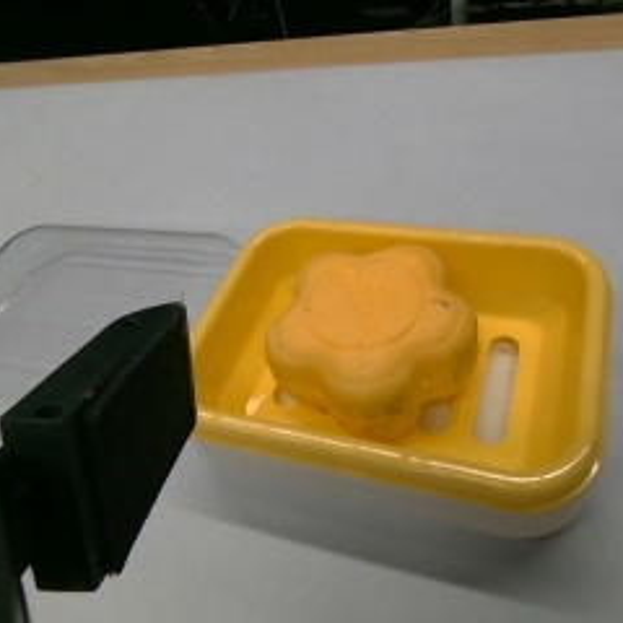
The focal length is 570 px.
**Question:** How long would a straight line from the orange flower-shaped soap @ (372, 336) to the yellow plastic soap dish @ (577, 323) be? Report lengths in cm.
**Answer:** 6.3 cm.

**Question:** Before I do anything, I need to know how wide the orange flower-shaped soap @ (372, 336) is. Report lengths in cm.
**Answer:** 5.8 cm.

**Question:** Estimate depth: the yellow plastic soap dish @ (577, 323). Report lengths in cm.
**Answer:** 17.1 cm.

